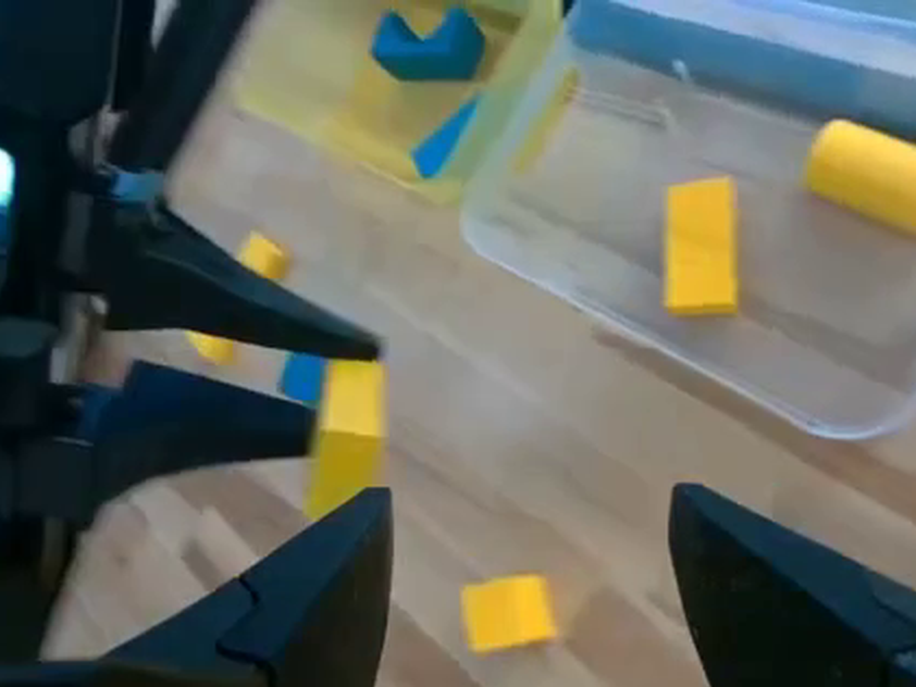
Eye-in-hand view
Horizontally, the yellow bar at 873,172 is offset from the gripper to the right.
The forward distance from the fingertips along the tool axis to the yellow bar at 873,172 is eight inches.
